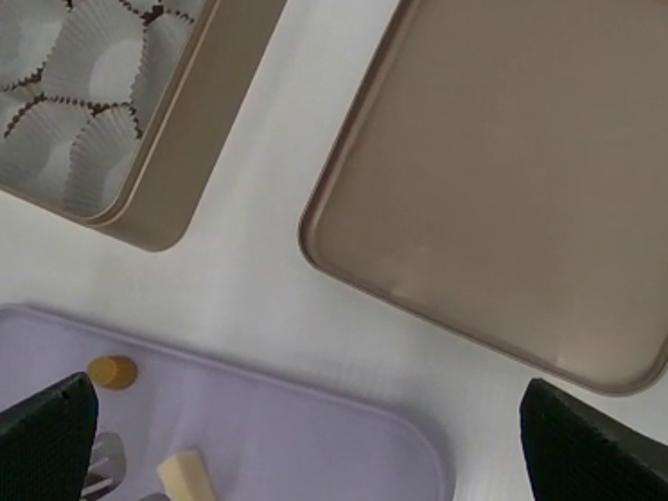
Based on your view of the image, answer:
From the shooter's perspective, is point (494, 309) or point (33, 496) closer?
point (33, 496)

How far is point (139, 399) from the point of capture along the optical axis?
0.382 metres

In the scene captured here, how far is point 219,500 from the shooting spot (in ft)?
1.151

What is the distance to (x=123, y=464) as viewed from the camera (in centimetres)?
37.6

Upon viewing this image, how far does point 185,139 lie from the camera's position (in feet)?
1.222

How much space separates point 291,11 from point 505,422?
0.254 meters

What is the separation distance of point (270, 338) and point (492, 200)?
0.434 ft

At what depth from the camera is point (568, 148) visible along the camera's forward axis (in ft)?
1.109

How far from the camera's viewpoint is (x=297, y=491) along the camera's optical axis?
13.32 inches

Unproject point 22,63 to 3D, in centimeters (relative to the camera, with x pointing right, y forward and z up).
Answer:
(-19.4, 44.3, 11.6)

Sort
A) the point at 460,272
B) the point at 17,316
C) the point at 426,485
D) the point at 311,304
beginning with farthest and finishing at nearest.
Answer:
1. the point at 17,316
2. the point at 311,304
3. the point at 460,272
4. the point at 426,485

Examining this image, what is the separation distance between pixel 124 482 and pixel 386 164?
222 millimetres

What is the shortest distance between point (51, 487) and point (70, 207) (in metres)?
0.293

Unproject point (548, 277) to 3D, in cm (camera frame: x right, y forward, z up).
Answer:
(9.9, 32.6, -1.3)

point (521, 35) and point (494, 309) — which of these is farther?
point (521, 35)

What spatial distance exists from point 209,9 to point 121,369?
0.193 meters

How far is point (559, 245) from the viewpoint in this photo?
32.8cm

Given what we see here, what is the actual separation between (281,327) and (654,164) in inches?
7.64

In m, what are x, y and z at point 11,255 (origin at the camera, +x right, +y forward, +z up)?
(-0.205, 0.442, -0.003)

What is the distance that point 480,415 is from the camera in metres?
0.321

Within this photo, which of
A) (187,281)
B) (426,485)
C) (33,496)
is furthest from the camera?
(187,281)

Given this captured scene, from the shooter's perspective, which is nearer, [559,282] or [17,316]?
[559,282]

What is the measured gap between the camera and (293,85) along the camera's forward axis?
39.8cm
